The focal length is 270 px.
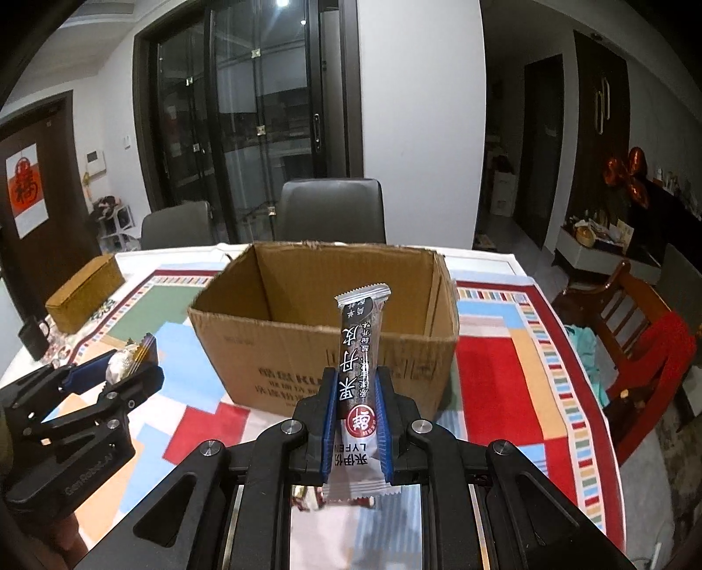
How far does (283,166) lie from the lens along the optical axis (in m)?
1.348

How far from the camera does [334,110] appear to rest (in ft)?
3.659

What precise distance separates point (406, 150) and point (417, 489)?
127.8 centimetres

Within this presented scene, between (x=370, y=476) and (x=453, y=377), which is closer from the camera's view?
(x=370, y=476)

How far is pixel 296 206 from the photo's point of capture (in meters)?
0.886

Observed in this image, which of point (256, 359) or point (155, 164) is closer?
point (256, 359)

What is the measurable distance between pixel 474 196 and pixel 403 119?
0.512 metres

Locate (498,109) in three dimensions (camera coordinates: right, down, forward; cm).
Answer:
(190.7, -255.4, 254.4)

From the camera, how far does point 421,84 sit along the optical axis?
899 mm

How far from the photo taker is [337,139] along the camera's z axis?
1.201 meters

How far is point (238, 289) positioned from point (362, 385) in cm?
23.6

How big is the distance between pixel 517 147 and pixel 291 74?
280.9cm

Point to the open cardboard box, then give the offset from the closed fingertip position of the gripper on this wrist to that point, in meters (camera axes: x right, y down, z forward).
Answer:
(325, 351), offset (-0.023, -0.001, 0.065)

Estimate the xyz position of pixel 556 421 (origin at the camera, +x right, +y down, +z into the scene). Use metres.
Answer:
(0.249, 0.147, 0.242)

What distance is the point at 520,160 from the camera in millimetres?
2462

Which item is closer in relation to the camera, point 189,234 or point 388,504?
point 388,504

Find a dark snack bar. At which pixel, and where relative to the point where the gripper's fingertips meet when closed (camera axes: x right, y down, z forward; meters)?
(360, 360), offset (0.001, -0.011, -0.013)

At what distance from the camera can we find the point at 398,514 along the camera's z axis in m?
0.191

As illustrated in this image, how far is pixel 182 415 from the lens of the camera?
10.80 inches
